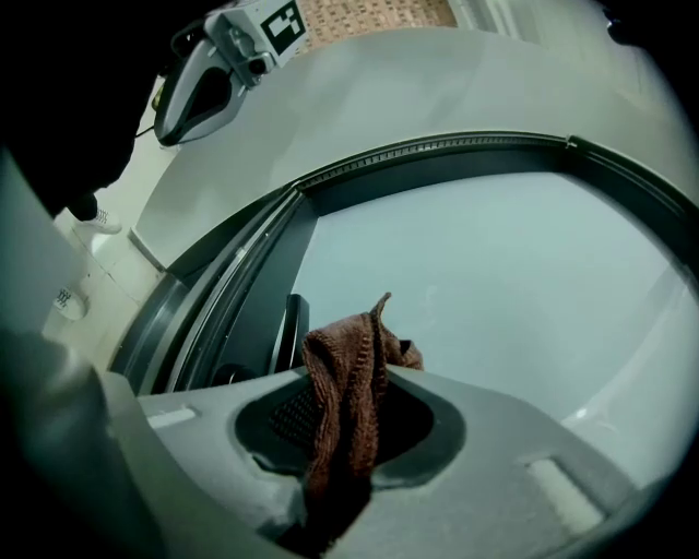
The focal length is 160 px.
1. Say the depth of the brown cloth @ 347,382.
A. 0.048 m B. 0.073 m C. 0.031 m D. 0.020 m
B. 0.073 m
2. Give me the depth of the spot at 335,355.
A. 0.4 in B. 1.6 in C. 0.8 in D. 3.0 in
D. 3.0 in
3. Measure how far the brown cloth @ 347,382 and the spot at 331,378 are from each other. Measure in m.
0.008 m
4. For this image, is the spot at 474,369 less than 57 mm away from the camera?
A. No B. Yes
A. No
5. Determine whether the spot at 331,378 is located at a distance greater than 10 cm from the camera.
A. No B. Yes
A. No
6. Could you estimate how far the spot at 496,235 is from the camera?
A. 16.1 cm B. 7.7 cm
A. 16.1 cm
